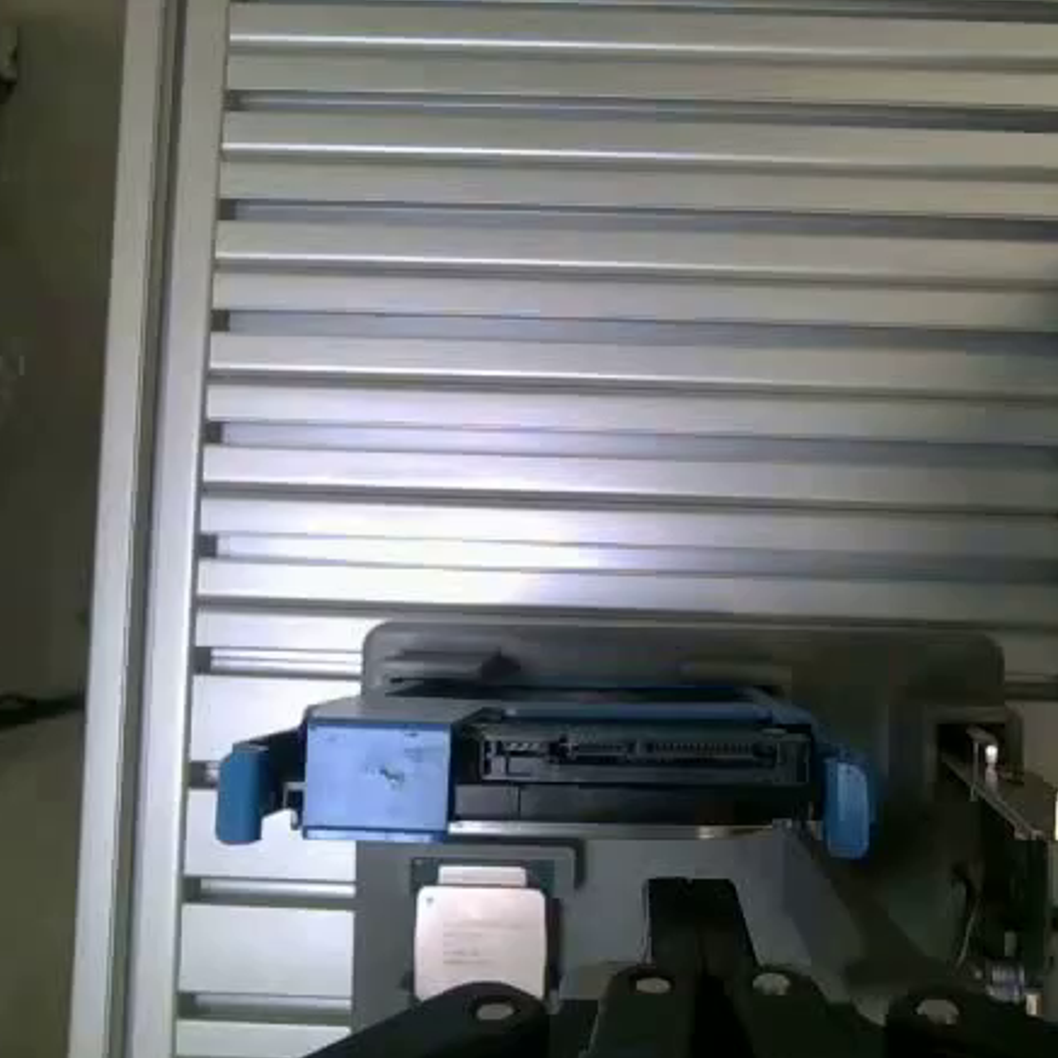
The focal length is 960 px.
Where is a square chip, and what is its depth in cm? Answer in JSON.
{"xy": [483, 938], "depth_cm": 30.3}
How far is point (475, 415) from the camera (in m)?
0.331
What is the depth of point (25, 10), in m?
1.238
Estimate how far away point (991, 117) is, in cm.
33.1
